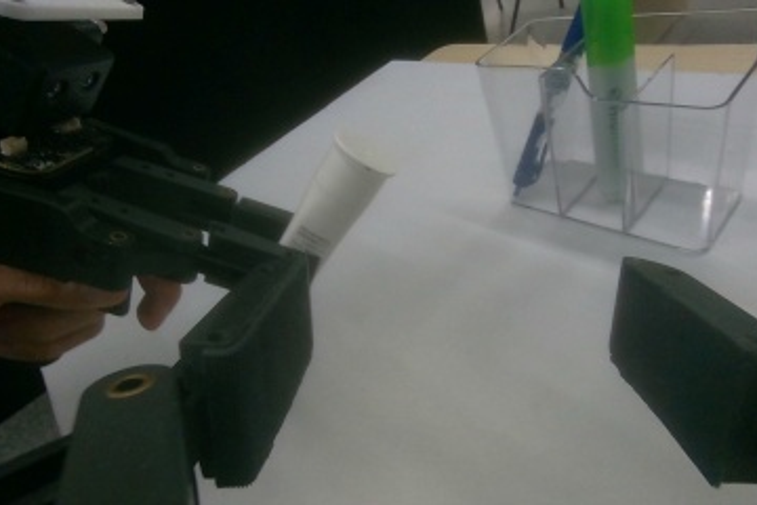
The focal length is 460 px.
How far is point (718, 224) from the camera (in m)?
0.23
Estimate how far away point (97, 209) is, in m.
0.15
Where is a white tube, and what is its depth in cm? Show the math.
Position in the image: (356, 167)
Edge pixels: (311, 253), (371, 142)
Size in the image = sqrt((371 - 311)**2 + (253 - 142)**2) = 126 px
True size ~ 4.9 cm
Distance = focal length * true size / size in the image = 460 * 4.9 / 126 = 17.9 cm
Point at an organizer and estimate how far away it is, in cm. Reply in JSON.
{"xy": [684, 123], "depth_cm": 19.5}
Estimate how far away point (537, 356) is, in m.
0.23
